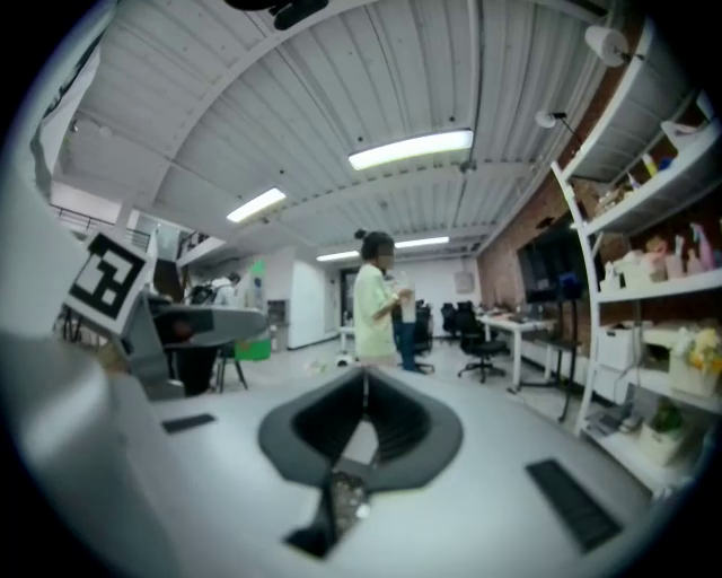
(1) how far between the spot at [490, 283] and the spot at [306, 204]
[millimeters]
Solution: It comes to 4478 millimeters.
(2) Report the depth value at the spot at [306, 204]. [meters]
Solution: 2.587 meters or so.
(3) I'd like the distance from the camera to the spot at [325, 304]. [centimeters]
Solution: 533.4 centimeters, roughly.
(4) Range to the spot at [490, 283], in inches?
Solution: About 147.3 inches from the camera.
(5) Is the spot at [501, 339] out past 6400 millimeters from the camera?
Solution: No.
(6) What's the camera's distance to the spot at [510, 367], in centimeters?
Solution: That's 195.8 centimeters.
